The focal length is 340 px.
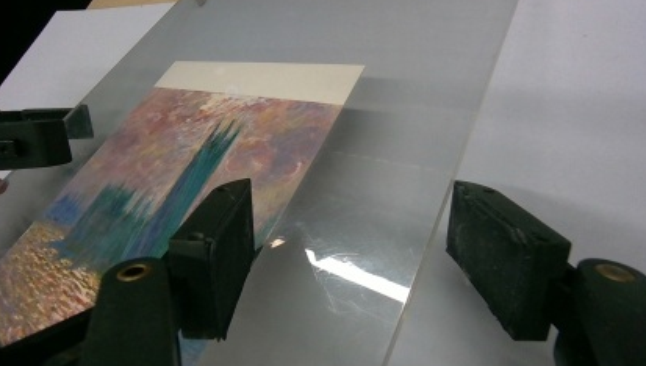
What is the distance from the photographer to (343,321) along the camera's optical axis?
125mm

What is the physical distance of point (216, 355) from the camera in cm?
11.8

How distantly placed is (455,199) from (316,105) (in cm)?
6.7

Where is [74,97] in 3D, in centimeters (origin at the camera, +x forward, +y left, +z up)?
(31.1, 22.9, 7.9)

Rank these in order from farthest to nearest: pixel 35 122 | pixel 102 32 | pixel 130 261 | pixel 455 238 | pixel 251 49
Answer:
1. pixel 102 32
2. pixel 251 49
3. pixel 35 122
4. pixel 455 238
5. pixel 130 261

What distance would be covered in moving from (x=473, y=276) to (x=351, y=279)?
5.1cm

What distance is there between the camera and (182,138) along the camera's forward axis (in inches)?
6.14

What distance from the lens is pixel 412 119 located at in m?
0.15

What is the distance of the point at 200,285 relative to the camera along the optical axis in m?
0.07

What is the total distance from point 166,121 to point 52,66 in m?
0.30

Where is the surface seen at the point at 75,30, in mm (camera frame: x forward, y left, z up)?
(375, 275, 170)

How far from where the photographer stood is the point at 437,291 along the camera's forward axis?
0.12 m

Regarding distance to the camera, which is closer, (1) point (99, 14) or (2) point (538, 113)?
(2) point (538, 113)

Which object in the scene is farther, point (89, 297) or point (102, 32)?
point (102, 32)

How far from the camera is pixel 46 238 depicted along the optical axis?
15.2 cm

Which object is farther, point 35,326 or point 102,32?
point 102,32

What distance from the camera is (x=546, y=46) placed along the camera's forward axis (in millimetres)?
134

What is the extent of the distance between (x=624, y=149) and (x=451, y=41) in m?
0.08

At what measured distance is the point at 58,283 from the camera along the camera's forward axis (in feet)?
0.43

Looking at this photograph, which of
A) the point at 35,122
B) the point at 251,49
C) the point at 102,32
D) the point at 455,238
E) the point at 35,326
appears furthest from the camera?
the point at 102,32

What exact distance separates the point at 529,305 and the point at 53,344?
0.09m

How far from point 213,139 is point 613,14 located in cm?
16.3

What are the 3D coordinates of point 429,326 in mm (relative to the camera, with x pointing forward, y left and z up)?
(114, -36, -48)
